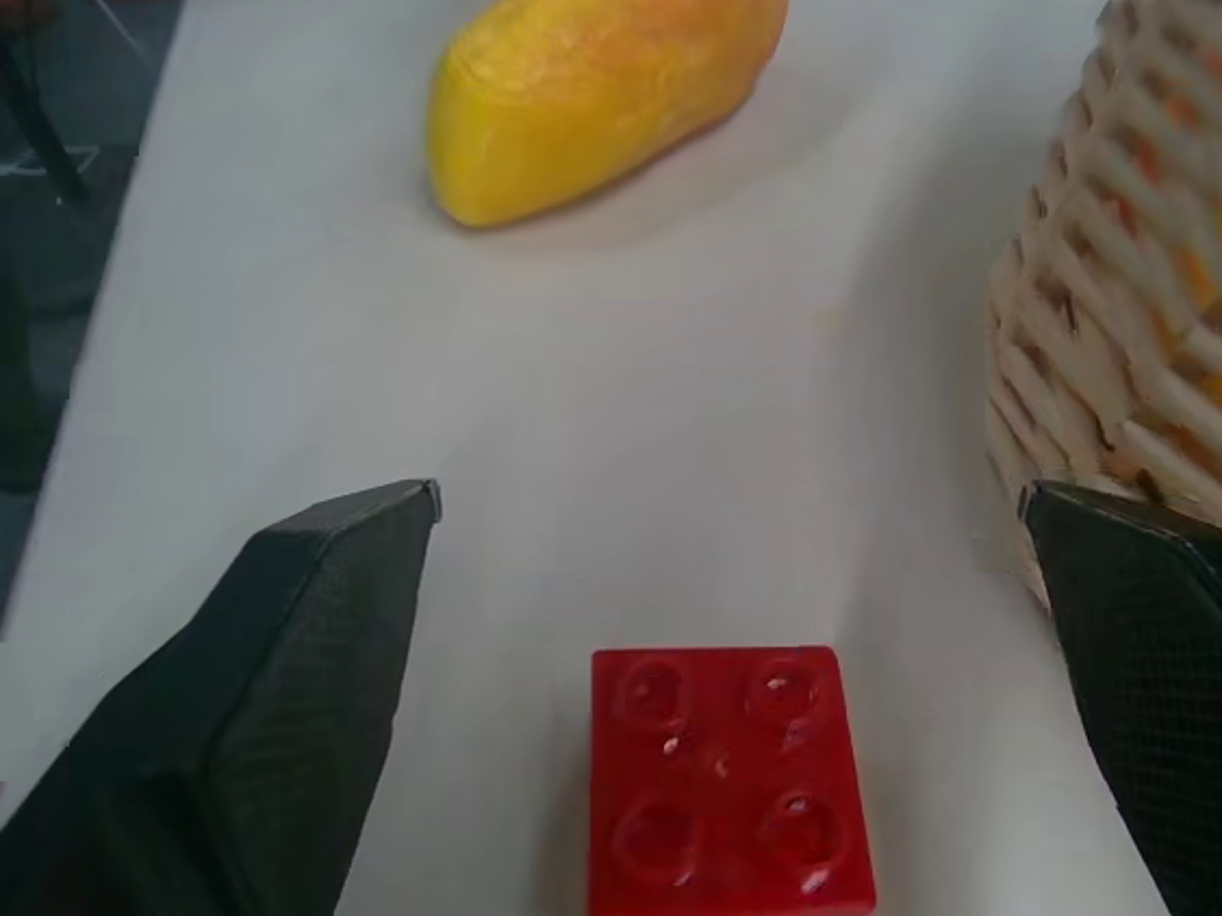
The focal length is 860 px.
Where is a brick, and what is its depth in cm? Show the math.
Location: (730, 795)
Endpoints: (591, 801), (860, 795)
Size in pixels = sqrt((860 - 591)^2 + (801 - 795)^2) = 269 px
True size ≈ 3.2 cm
Distance = focal length * true size / size in pixels = 860 * 3.2 / 269 = 10.2 cm
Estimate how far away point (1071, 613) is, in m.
0.091
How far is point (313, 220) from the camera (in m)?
0.205
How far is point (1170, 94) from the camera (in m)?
0.109
